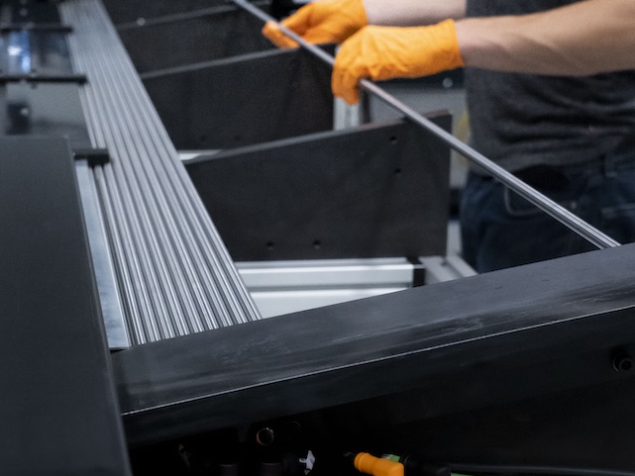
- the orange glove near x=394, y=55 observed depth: 259.2 cm.
